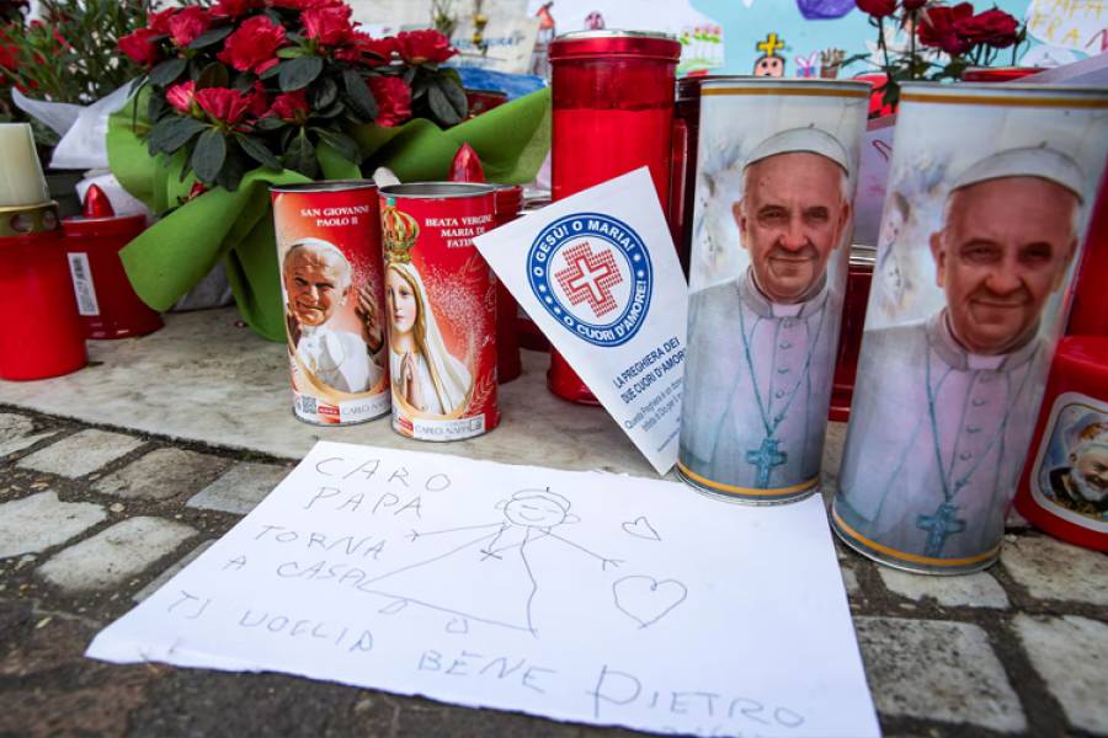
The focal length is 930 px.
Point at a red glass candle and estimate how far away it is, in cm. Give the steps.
Pixel: (607, 126)
Opposite edges: (566, 399), (622, 33)
Size in pixels = √((622 - 566)² + (399 - 33)²) = 370 px
Physical size ≈ 24.1 cm
Distance from the camera = focal length · physical size / size in pixels = 930 · 24.1 / 370 = 60.6 cm
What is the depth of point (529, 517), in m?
0.522
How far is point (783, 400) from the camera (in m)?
0.511
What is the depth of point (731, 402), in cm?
51.7
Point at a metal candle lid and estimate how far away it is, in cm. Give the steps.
Pixel: (614, 46)
Opposite edges: (549, 46), (680, 44)
Size in pixels = √((680 - 549)² + (46 - 44)²) = 131 px
Physical size ≈ 8.2 cm
Distance from the camera = focal length · physical size / size in pixels = 930 · 8.2 / 131 = 58.2 cm
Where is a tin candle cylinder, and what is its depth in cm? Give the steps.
Pixel: (766, 284)
Opposite edges: (744, 498), (788, 81)
Size in pixels = √((788 - 744)² + (498 - 81)²) = 419 px
Physical size ≈ 22.3 cm
Distance from the camera = focal length · physical size / size in pixels = 930 · 22.3 / 419 = 49.5 cm
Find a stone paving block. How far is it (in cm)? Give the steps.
Pixel: (113, 554)
Opposite edges: (46, 579), (188, 527)
Size in pixels = √((188 - 46)² + (579 - 527)²) = 151 px
Physical size ≈ 8.0 cm
Distance from the camera = focal length · physical size / size in pixels = 930 · 8.0 / 151 = 49.3 cm
